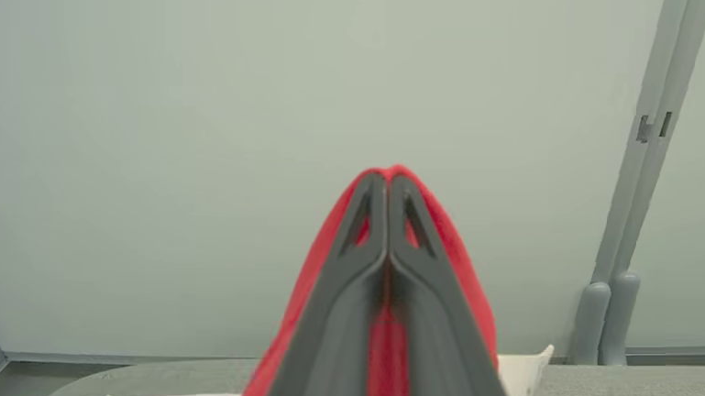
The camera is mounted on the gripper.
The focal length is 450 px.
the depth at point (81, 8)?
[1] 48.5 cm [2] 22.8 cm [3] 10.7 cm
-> 1
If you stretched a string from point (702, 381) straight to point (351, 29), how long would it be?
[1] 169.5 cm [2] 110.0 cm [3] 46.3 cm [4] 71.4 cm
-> 3
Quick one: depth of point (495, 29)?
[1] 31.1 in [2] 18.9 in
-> 2
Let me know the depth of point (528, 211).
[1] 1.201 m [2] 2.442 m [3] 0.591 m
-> 3
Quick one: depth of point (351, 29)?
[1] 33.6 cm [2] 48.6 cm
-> 2
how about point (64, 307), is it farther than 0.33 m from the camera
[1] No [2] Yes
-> 2
